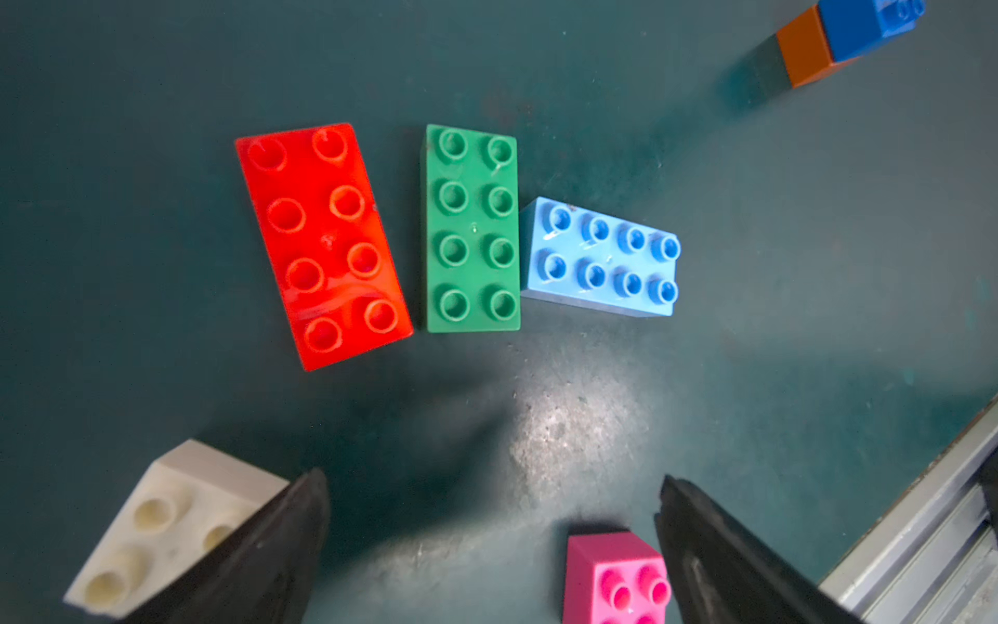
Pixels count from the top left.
**Question:** How far away does the green brick at (469, 161) sit from the point where this was shot?
**Answer:** about 11.4 cm

**Question:** Give your best guess for how wide the green brick at (469, 161) is.
**Answer:** about 3.1 cm

**Question:** please estimate depth for the blue square brick at (594, 261)
**Answer:** about 12.6 cm

